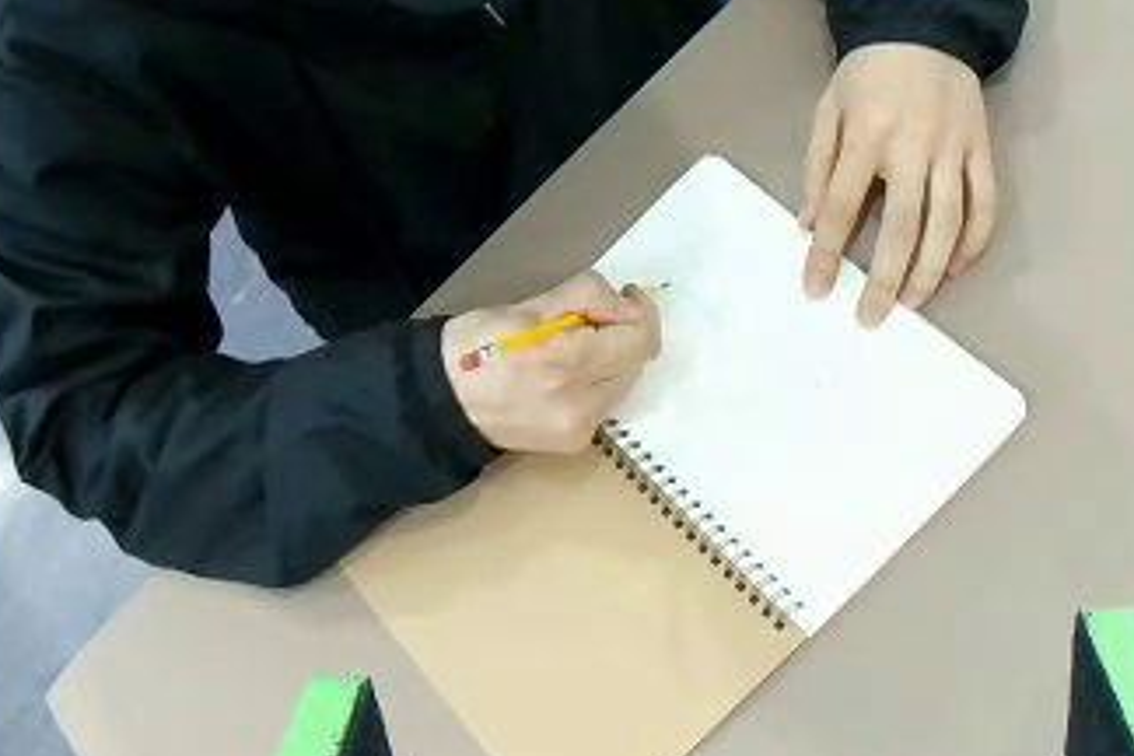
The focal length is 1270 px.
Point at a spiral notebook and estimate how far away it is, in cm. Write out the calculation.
Position in the image: (593, 600)
Edge pixels: (452, 702), (855, 299)
Span in the image = √((855 - 452)² + (702 - 299)²) = 570 px
Actual span ≈ 26.6 cm
Depth = focal length × actual span / span in the image = 1270 × 26.6 / 570 = 59.3 cm
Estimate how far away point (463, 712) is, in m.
0.558
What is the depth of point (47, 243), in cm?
57.9
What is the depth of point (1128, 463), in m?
0.525
